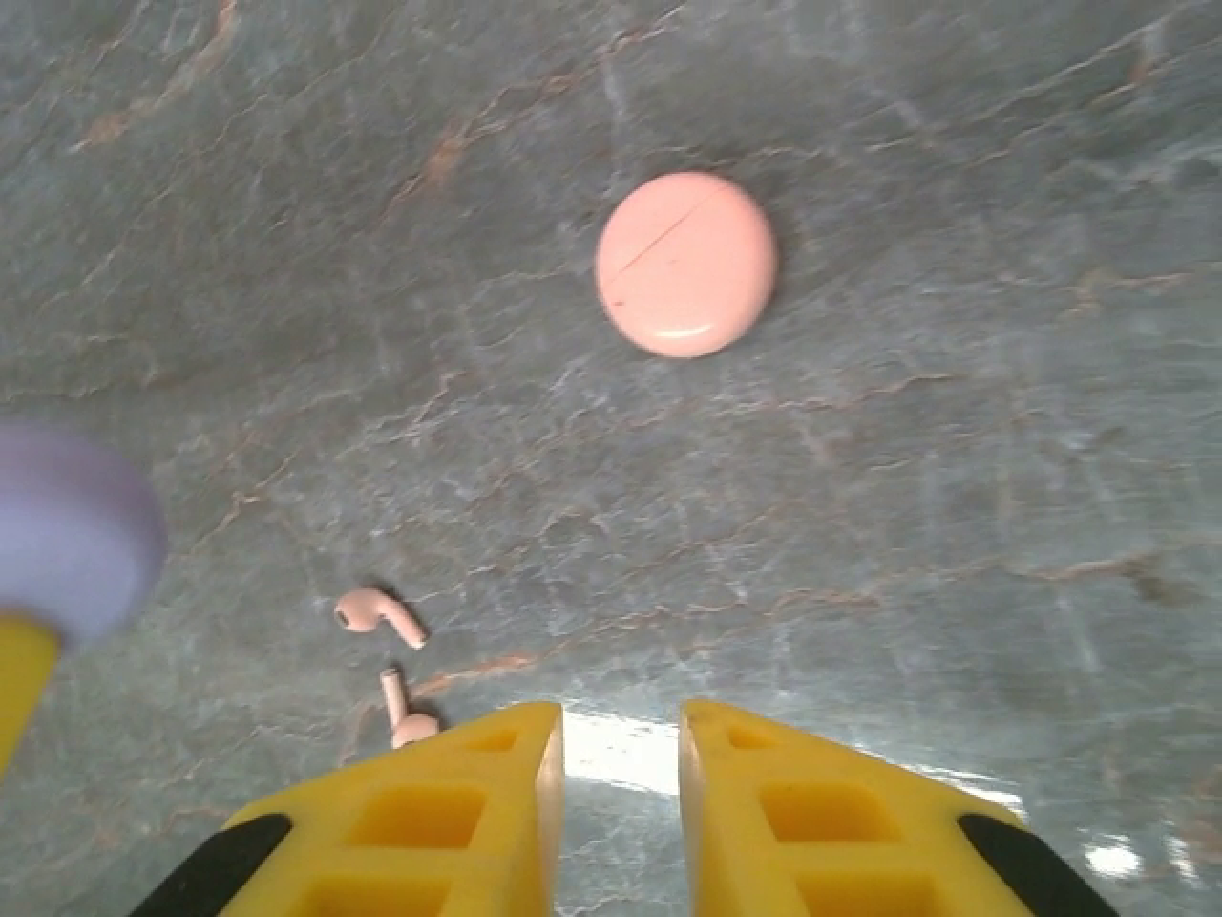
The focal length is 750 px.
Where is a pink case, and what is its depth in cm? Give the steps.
Location: (686, 264)
Opposite edges: (687, 172), (687, 358)
Size in pixels = 358 - 172 = 186 px
True size ~ 4.9 cm
Depth = focal length * true size / size in pixels = 750 * 4.9 / 186 = 19.8 cm
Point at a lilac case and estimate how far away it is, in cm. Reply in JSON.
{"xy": [67, 526], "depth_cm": 11.8}
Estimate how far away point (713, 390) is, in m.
0.218
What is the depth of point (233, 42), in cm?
27.5
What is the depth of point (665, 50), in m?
0.216
